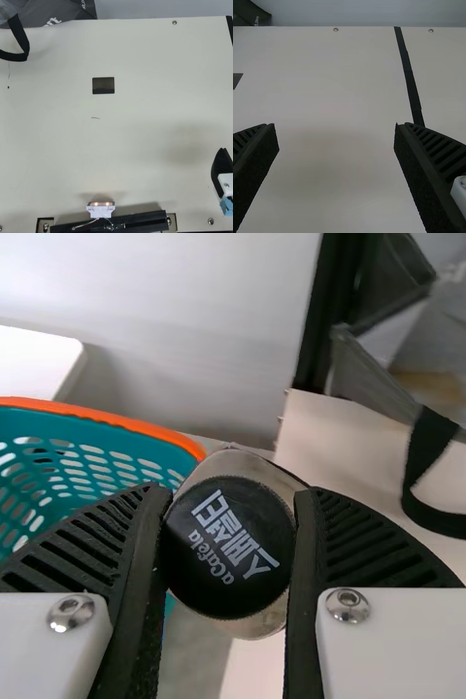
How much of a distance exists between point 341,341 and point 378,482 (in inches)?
7.43

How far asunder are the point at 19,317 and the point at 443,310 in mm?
698

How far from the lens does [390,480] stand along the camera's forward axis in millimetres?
392

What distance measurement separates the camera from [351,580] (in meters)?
0.080

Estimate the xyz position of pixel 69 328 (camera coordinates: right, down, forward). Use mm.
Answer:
(-292, -247, 693)

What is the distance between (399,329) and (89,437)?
0.308 meters

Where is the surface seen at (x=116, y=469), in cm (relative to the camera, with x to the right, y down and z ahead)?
(-13.1, 0.4, 43.6)

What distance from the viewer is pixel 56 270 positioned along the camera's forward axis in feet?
1.953

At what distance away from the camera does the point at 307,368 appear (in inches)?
16.76

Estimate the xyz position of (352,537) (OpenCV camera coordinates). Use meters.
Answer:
(0.030, 0.018, 0.094)

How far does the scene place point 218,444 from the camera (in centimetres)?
58.9

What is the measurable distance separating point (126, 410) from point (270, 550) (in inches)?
32.28

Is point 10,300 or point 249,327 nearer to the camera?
point 249,327

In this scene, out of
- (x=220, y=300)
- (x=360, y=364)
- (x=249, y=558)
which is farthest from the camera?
(x=220, y=300)

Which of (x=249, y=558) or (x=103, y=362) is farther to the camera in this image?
(x=103, y=362)

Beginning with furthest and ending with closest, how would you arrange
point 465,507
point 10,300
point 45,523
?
point 10,300
point 45,523
point 465,507

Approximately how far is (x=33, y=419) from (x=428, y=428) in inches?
14.14

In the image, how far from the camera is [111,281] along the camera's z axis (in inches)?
23.18

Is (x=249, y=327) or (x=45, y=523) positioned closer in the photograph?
(x=45, y=523)

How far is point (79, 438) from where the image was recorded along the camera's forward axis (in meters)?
0.402

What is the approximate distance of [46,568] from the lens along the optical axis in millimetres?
87

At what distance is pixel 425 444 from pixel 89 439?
31.7 centimetres

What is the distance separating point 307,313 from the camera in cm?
36.4
